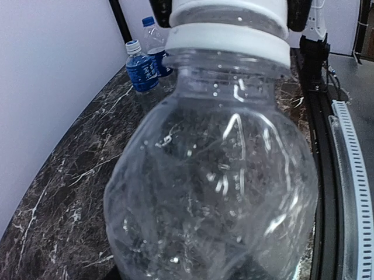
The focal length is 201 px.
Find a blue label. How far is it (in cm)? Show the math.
Location: (141, 70)
Edges: (126, 71), (153, 59)
Size in the image = √((153 - 126)² + (71 - 59)²) = 30 px
True size ≈ 6.3 cm
Distance = focal length · true size / size in the image = 201 · 6.3 / 30 = 42.2 cm
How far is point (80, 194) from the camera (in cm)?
41.3
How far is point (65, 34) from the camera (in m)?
0.551
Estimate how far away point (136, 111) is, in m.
0.576
